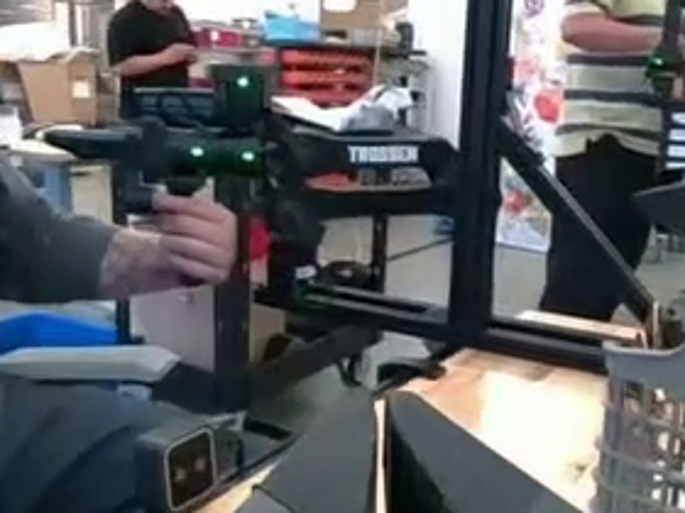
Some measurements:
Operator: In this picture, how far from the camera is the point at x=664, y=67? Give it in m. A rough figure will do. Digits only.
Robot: 2.31
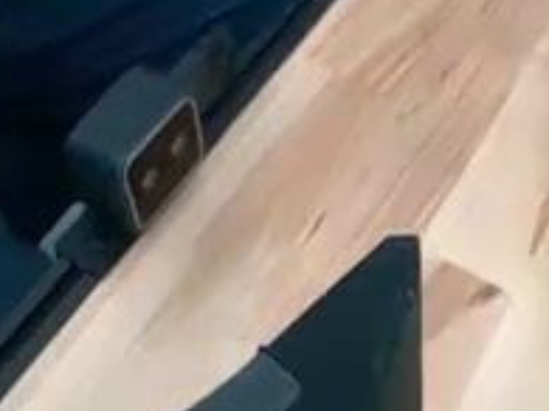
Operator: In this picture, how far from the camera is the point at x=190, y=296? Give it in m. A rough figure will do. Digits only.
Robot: 0.36
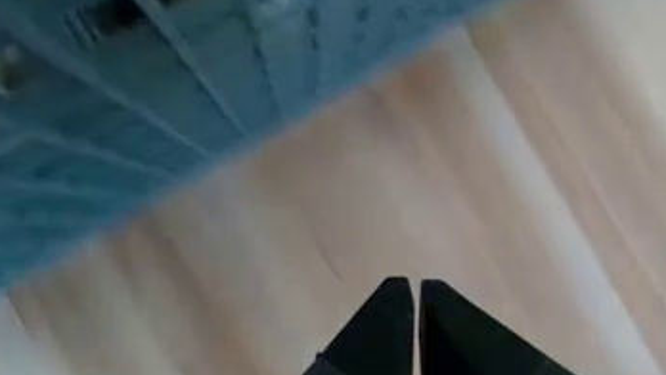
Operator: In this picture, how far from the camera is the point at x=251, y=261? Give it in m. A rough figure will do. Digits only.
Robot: 0.20
